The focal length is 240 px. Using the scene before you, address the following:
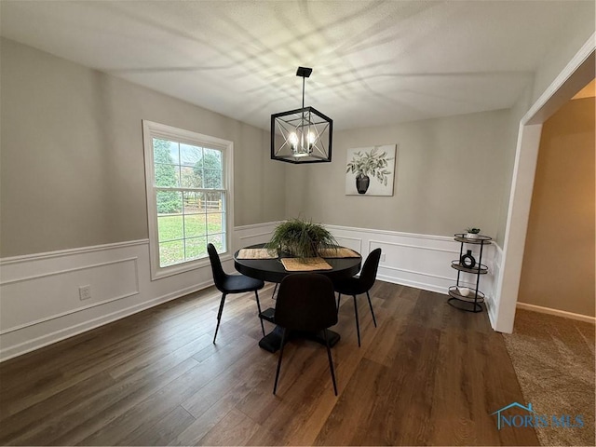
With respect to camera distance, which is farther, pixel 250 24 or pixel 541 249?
pixel 541 249

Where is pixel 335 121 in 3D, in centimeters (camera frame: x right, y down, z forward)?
(55, -150, 351)

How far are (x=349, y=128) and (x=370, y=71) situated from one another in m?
1.76

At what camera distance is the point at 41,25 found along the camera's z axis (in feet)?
5.24

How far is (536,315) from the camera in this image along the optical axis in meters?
2.74

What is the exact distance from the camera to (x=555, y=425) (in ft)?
4.64

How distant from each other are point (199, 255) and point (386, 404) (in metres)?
2.70

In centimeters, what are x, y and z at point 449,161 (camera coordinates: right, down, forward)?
(202, -83, 319)

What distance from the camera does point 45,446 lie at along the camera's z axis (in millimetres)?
1237

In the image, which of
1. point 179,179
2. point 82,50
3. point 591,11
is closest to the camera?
point 591,11

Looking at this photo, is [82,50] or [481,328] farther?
[481,328]

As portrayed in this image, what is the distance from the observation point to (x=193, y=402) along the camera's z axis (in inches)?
59.6

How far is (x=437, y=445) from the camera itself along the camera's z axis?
1.28 metres

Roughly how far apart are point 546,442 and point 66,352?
332cm

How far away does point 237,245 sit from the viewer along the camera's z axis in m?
3.71

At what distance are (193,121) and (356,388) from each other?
10.5 ft

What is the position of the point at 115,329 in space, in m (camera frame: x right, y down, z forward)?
(-1.76, 1.01, 2.29)

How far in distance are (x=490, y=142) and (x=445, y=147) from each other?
1.54 feet

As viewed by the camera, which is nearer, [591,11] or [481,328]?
[591,11]

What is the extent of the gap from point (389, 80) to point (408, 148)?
4.63 feet

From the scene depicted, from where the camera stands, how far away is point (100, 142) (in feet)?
7.31

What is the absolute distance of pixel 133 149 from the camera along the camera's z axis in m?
2.46

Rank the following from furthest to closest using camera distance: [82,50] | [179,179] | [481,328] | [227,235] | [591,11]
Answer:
[227,235]
[179,179]
[481,328]
[82,50]
[591,11]
